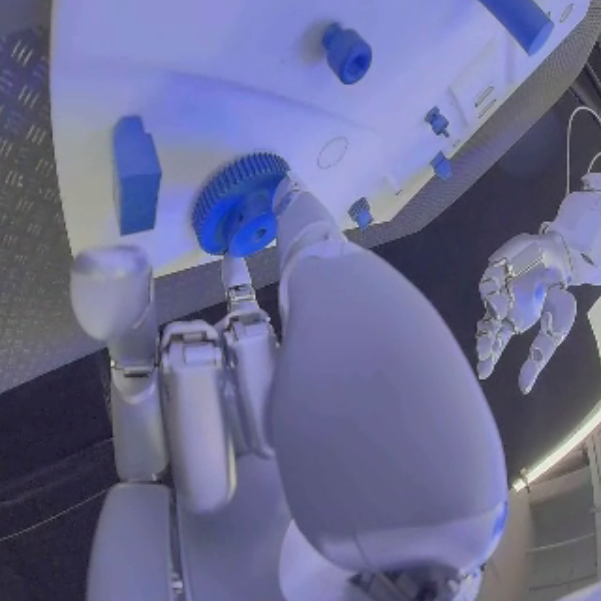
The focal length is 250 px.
1. How much distance separates the camera from the peg (inches)?
Its depth is about 2.5in.
2. Which is further off, the gear or the blue block?
My answer is the gear.
